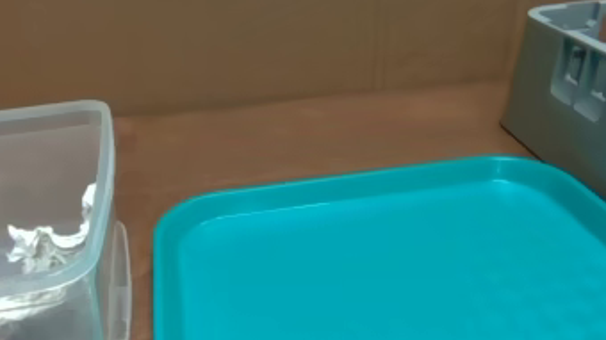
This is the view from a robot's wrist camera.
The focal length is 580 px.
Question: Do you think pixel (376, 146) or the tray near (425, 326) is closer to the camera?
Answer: The tray near (425, 326).

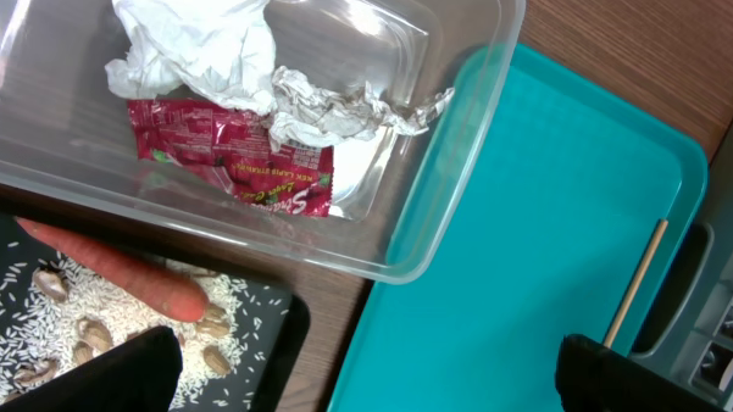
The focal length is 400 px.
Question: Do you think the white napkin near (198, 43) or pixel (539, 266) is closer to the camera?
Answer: The white napkin near (198, 43).

